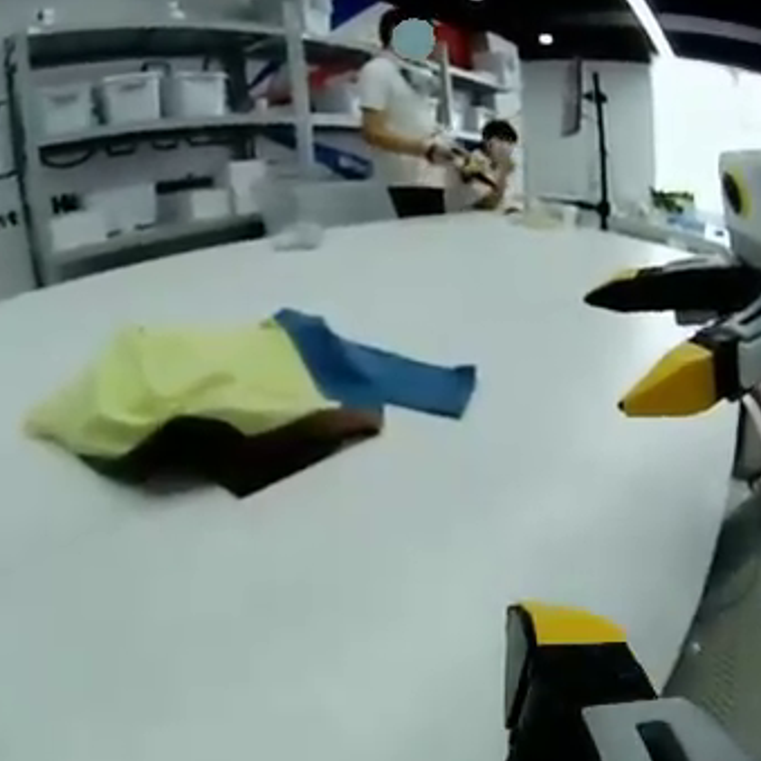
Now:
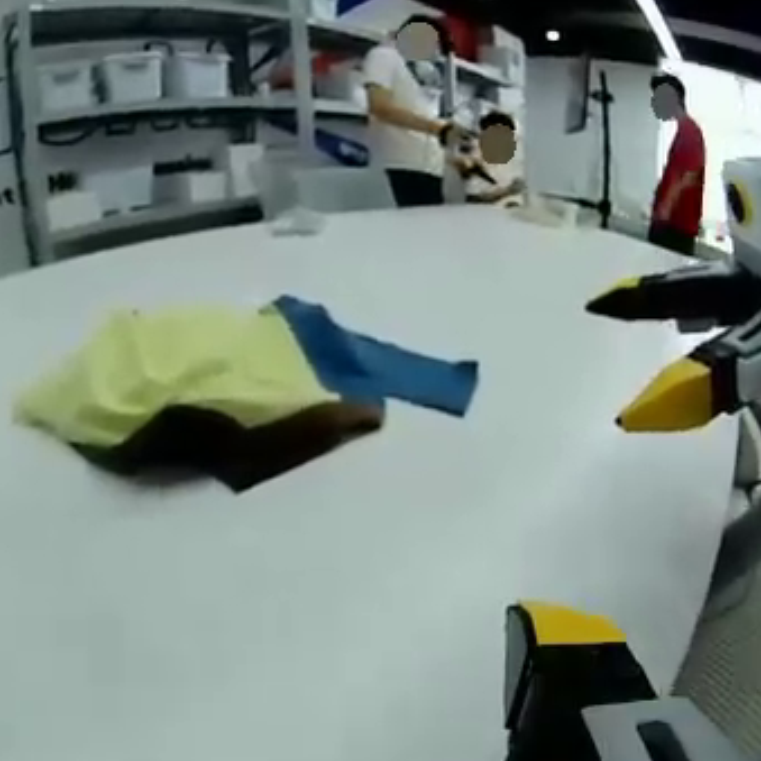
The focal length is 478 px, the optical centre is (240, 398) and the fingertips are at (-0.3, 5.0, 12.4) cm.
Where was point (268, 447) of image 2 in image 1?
[270, 454]
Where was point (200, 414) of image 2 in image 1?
[205, 424]
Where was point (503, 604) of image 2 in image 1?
[504, 605]
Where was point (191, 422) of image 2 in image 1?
[196, 432]
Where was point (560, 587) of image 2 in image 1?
[559, 586]
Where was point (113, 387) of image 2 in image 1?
[120, 400]
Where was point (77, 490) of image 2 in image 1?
[84, 501]
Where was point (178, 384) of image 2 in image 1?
[183, 396]
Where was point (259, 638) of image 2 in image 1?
[262, 636]
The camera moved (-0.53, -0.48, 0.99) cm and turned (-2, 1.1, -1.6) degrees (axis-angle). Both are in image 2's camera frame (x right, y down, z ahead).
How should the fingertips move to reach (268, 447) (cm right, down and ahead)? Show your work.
Same point in image 1: (270, 454)
Lens distortion: small
Without the rotation = (270, 454) rotated by (2, -1.1, 1.6) degrees = (259, 438)
Shift in x = 259 − 268 = -9 px, too small to triangulate
Depth ≈ 31.9 cm
Right of the camera = (x − centre x) × depth / focal length = (268 − 240) × 31.9 / 478 = 1.9 cm
Down from the camera = (y − centre y) × depth / focal length = (447 − 398) × 31.9 / 478 = 3.3 cm
Offset = (right, down, depth) − fingertips = (1.9, 3.3, 31.9) − (-0.3, 5.0, 12.4) = (2.2, -1.7, 19.5) cm
Between the fingers? no
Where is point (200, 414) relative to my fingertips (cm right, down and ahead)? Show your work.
Same point in image 1: (205, 424)
Lens distortion: small
Without the rotation = (205, 424) rotated by (2, -1.1, 1.6) degrees = (195, 406)
Shift in y = 406 − 414 = -8 px, too small to triangulate
Depth ≈ 30.1 cm
Right of the camera = (x − centre x) × depth / focal length = (200 − 240) × 30.1 / 478 = -2.5 cm
Down from the camera = (y − centre y) × depth / focal length = (414 − 398) × 30.1 / 478 = 1.0 cm
Offset = (right, down, depth) − fingertips = (-2.5, 1.0, 30.1) − (-0.3, 5.0, 12.4) = (-2.2, -4.0, 17.7) cm
Between the fingers? no
